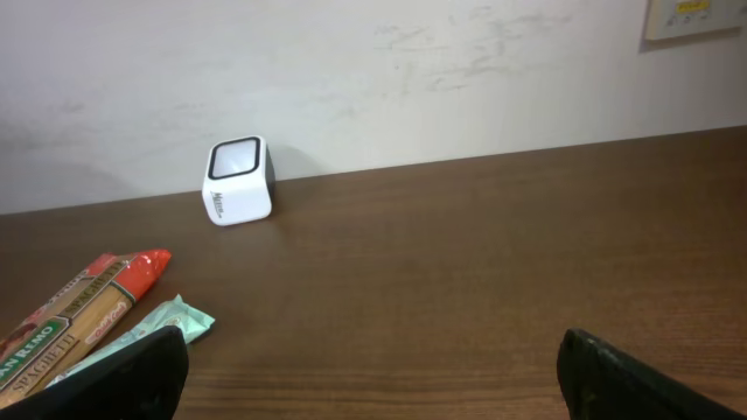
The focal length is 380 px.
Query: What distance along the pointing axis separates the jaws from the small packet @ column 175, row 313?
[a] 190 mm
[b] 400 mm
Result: [a] 190 mm
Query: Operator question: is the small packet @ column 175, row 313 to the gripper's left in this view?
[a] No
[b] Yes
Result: [b] Yes
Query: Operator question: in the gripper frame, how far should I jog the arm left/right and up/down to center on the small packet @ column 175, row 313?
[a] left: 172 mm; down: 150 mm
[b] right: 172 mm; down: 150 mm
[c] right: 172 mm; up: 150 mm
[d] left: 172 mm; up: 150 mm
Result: [a] left: 172 mm; down: 150 mm
